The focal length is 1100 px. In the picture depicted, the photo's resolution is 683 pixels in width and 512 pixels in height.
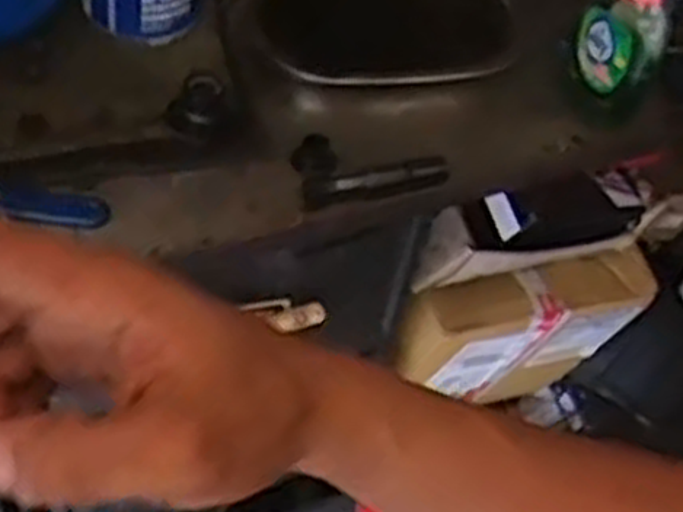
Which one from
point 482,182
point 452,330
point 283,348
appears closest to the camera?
point 283,348

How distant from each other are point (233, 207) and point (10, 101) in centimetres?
18.4

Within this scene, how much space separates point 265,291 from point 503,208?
0.296 metres

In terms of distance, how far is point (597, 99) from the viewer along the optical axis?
845mm

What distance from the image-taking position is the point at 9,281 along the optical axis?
0.986 feet

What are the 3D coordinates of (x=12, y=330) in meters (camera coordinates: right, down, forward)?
(-0.102, 0.023, 0.333)

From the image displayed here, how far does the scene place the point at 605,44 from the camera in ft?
2.635

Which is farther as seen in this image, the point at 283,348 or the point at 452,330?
the point at 452,330

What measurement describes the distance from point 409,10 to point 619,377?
2.134 ft

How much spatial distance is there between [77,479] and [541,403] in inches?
49.65

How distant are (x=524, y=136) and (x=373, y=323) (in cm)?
22.2

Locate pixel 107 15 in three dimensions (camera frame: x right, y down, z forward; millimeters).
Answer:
(-178, -182, 825)

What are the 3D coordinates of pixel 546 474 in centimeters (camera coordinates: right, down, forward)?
(7.1, 7.7, 38.8)

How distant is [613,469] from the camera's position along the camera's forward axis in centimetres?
40.2

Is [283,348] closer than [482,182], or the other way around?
[283,348]

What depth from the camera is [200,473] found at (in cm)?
30.1

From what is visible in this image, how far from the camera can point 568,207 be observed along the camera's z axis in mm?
1049

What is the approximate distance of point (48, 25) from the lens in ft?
2.723

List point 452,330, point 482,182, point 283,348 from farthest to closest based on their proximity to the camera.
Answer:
point 452,330, point 482,182, point 283,348

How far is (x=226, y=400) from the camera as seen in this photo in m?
0.317

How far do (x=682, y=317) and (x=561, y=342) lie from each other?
0.538 ft

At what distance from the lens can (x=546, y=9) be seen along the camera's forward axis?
35.51 inches
